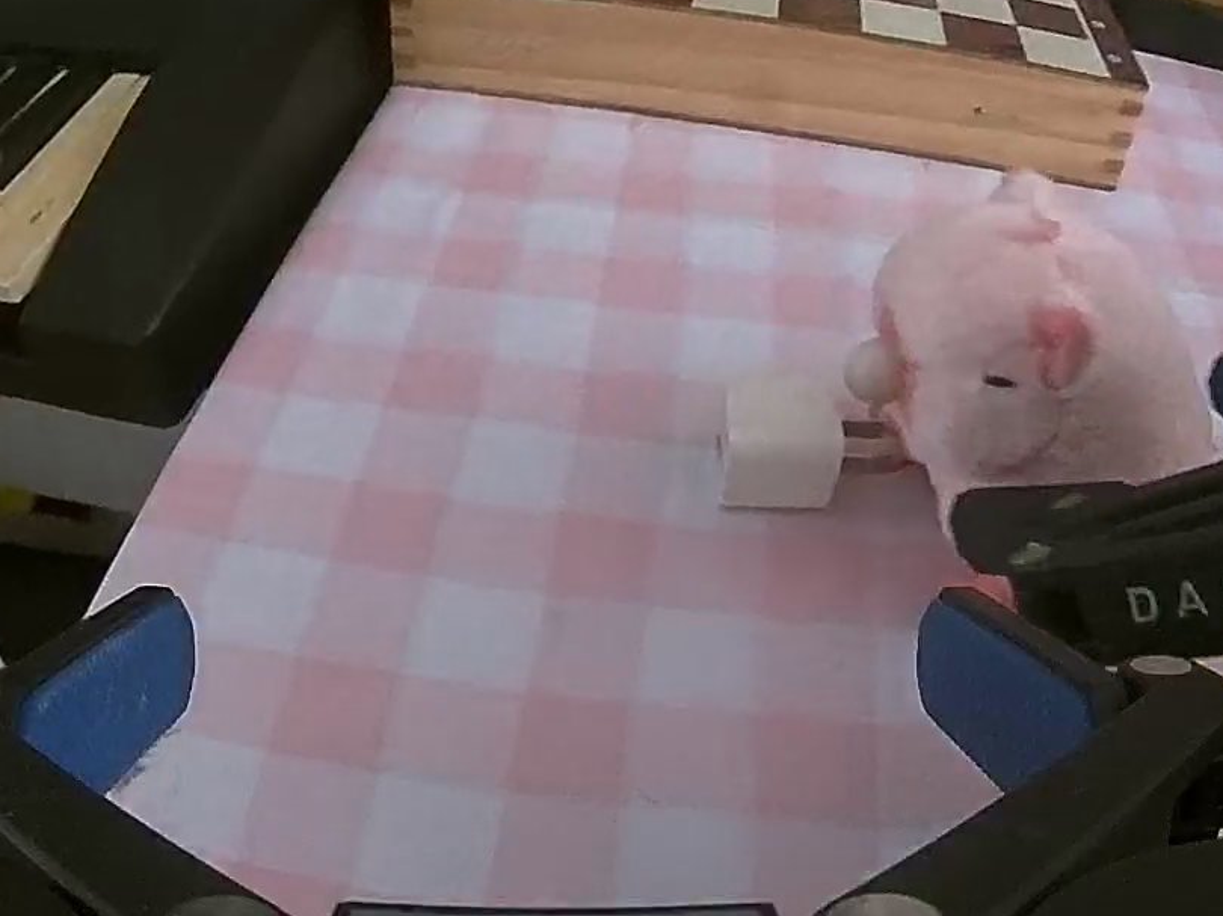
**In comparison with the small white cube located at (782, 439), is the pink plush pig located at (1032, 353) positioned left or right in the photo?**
Right

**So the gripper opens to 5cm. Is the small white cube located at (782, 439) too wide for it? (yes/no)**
No

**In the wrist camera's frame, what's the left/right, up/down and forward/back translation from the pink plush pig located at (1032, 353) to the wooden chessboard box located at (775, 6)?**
1.1cm left, 12.2cm up, 19.2cm forward

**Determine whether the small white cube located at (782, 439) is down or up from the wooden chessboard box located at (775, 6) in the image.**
Down

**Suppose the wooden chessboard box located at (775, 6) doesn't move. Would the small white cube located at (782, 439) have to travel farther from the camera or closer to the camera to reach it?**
Farther

